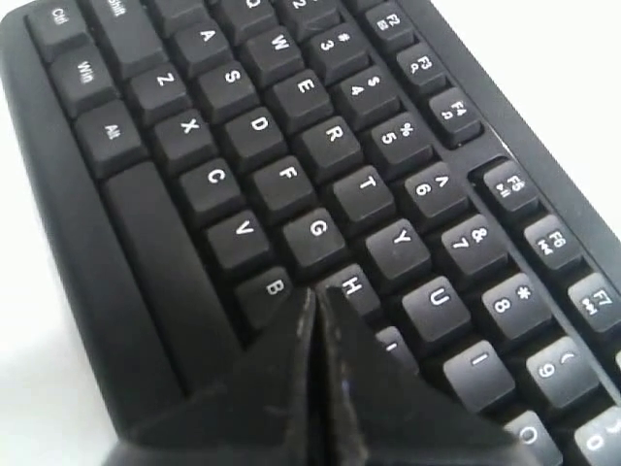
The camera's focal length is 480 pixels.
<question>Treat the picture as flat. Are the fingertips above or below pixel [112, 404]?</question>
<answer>above</answer>
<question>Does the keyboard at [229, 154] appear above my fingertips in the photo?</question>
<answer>yes</answer>
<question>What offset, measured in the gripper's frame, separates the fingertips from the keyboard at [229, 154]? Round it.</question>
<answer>left: 3 cm, then up: 4 cm, then forward: 4 cm</answer>
